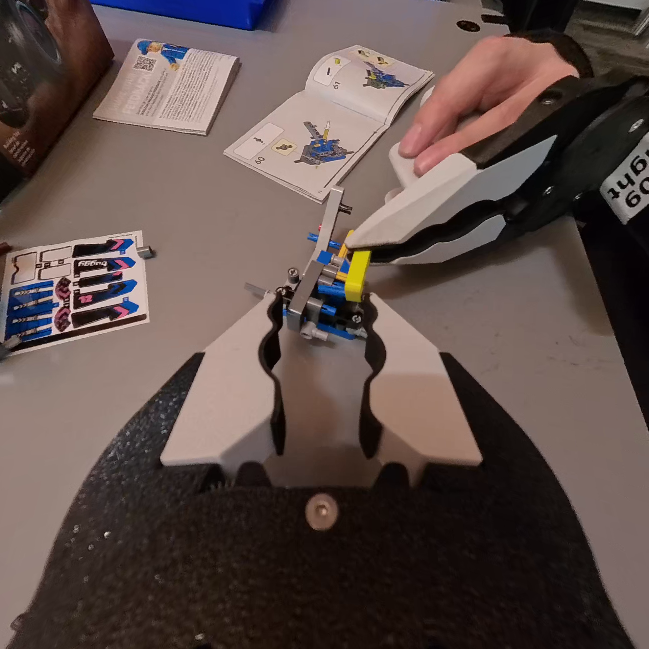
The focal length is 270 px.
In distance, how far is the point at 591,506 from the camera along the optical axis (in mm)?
150

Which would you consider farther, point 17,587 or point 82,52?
point 82,52

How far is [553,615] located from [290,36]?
0.514 metres

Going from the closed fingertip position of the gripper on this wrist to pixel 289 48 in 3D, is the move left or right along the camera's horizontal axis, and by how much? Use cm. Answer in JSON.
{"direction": "left", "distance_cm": 4.2}

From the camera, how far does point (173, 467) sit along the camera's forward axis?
0.061 meters

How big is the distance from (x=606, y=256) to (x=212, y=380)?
325 mm

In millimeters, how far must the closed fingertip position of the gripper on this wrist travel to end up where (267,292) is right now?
44

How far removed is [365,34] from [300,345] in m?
0.446

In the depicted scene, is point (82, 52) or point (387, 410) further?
point (82, 52)

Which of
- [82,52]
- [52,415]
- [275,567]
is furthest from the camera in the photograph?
[82,52]

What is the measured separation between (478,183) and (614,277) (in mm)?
197

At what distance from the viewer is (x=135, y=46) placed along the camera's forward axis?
0.284m

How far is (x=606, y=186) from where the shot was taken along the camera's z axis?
6.43 inches

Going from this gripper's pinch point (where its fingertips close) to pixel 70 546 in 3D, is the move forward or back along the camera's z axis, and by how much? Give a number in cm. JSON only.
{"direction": "back", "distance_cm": 10.4}

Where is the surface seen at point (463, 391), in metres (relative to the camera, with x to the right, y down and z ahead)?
(0.041, 0.020, 0.080)

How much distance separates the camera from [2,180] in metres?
0.196

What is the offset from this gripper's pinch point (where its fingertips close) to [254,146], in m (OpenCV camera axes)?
(-0.065, -0.149, 0.098)

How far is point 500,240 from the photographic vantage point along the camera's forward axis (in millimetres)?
181

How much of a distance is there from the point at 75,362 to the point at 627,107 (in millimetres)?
307

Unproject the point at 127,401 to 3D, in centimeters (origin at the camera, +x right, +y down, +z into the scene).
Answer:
(-11.1, 4.4, 15.4)

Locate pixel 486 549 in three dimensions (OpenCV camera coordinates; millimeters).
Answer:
(27, 38, 45)

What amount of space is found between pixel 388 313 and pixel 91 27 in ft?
1.286

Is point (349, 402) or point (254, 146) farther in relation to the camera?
point (254, 146)

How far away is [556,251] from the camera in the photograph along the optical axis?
0.229 m

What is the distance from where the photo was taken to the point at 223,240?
0.677 ft

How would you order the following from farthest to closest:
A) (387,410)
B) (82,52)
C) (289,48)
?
(289,48)
(82,52)
(387,410)

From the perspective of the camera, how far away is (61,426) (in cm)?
14.6
